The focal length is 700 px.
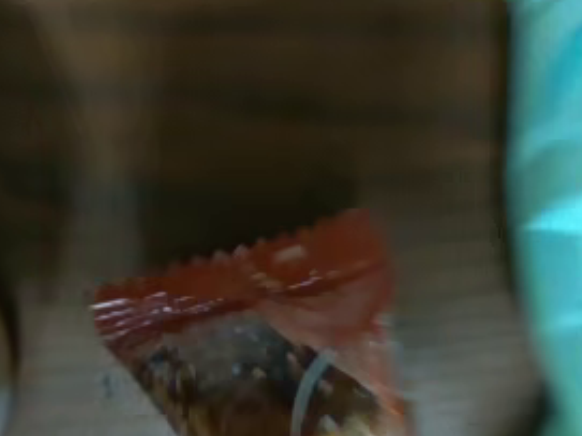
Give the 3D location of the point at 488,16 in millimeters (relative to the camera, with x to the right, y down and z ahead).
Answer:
(39, -39, 137)

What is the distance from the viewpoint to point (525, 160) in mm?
127

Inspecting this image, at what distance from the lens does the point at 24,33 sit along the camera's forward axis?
5.37 inches

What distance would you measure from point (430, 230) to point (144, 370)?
6.1cm

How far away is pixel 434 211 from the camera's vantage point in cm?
13.9

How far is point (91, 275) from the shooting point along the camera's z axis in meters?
0.14

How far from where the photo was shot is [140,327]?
12.4cm

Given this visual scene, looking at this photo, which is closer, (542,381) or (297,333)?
(297,333)

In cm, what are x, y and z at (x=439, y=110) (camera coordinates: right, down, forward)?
(2.9, -2.1, 13.8)

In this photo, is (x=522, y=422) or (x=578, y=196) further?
(x=522, y=422)

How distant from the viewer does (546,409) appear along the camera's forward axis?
0.463 ft

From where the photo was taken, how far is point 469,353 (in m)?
0.14

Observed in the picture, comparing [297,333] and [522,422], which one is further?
[522,422]

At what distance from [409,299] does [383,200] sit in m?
0.02

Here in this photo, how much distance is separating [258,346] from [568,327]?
5.5cm

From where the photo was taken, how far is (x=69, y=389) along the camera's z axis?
140mm

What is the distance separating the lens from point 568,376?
12.2 centimetres

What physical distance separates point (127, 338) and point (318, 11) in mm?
71

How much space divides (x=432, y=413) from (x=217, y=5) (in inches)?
3.61

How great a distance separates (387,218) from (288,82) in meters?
0.03

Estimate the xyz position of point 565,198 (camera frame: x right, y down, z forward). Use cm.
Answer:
(4.8, -0.3, 12.1)
